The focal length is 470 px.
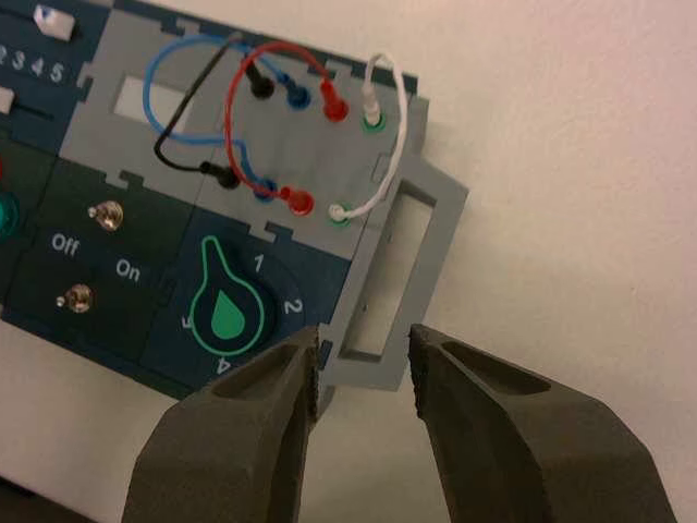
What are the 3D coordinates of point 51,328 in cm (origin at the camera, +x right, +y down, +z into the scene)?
(-18.5, 4.2, 28.3)

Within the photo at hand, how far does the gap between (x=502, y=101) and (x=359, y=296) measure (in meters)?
0.190

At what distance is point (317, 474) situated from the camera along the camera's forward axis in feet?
1.107

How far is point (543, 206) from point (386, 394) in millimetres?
176

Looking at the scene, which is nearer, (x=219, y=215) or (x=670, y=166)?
(x=219, y=215)

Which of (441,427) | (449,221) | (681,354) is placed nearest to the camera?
(441,427)

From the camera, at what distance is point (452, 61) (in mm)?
346

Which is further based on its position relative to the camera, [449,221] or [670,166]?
[670,166]

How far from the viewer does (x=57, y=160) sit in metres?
0.288

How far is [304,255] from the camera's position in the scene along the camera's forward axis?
0.263 m

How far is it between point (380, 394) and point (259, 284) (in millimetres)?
130

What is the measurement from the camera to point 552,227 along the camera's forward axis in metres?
0.330

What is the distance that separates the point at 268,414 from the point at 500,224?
0.288 m

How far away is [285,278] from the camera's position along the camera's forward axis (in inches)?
10.38

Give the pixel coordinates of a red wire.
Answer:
(230, 121)

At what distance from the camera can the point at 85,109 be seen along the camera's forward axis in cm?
28.8

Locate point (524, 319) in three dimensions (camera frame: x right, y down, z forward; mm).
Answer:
(124, 41, 329)

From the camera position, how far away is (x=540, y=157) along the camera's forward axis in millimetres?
334

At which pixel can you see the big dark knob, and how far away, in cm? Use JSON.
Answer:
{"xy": [228, 316], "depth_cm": 24.5}
